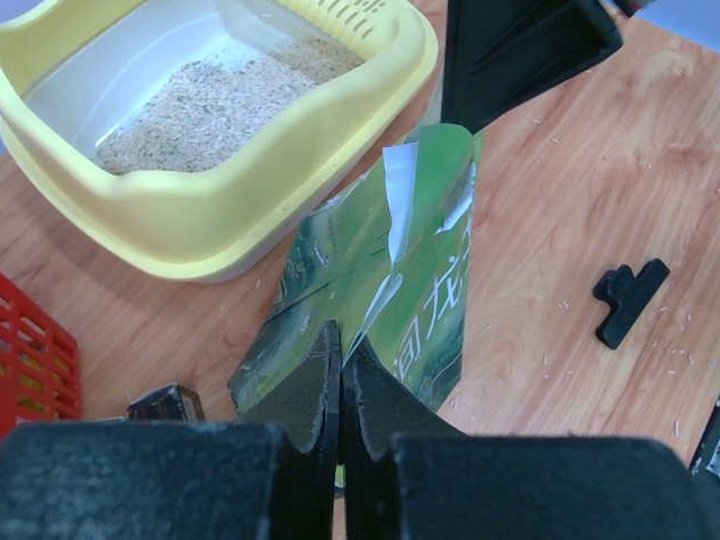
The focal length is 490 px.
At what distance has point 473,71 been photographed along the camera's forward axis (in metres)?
0.20

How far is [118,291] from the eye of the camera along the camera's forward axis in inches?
17.53

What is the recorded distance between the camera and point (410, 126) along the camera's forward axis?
526 millimetres

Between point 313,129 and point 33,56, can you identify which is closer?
point 313,129

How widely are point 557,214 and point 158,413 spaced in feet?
1.32

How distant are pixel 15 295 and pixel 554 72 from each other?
0.35 m

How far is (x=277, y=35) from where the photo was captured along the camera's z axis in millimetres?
559

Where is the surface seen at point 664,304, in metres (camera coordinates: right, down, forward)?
(0.278, 0.032, 0.449)

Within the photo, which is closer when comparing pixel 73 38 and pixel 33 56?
pixel 33 56

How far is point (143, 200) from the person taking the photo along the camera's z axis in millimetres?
312

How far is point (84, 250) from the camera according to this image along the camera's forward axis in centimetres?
46.0

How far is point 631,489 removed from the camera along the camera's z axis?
0.105 ft

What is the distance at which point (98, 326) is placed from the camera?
0.43m

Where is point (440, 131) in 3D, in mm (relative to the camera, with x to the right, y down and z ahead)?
(26, -45, 160)

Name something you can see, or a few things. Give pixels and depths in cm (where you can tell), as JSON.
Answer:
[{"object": "pale yellow plastic litter box", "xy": [197, 214], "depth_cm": 32.8}, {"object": "green printed bag", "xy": [412, 282]}]

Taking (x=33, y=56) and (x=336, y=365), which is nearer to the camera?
(x=336, y=365)

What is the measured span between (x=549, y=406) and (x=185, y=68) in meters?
0.51

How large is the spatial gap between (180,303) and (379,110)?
0.25 m
